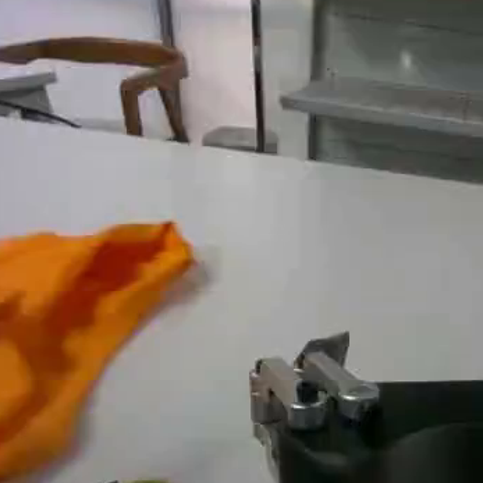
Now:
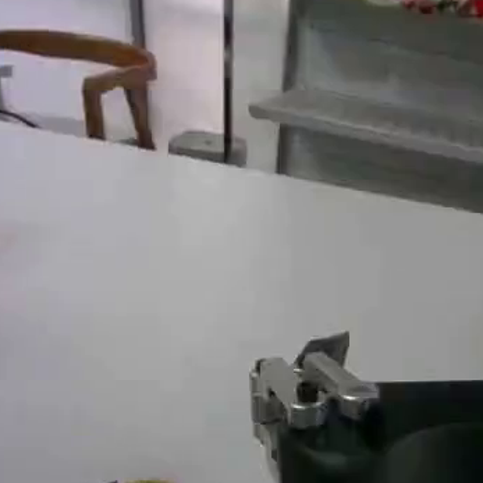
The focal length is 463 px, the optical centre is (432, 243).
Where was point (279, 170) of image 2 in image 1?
[308, 159]
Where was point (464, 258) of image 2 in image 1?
out of view
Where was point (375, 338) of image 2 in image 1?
[432, 324]
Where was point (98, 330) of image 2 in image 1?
[161, 324]
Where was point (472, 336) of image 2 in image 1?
out of view
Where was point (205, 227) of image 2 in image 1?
[252, 219]
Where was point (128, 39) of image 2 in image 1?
[159, 40]
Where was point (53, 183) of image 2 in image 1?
[105, 182]
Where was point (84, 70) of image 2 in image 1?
[120, 73]
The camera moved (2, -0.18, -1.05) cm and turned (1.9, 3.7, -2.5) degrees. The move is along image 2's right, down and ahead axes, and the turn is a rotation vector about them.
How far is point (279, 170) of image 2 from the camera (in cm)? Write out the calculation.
Match in image 1: (308, 159)
Lens distortion: small
Without the rotation = (308, 159) rotated by (-1.9, -3.7, 2.5) degrees = (280, 167)
Disparity in y = 167 - 170 = -3 px, too small to triangulate
Depth ≈ 174.9 cm
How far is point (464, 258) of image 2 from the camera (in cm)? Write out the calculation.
Match in image 1: out of view, so can't triangulate
Depth ≈ 54.4 cm
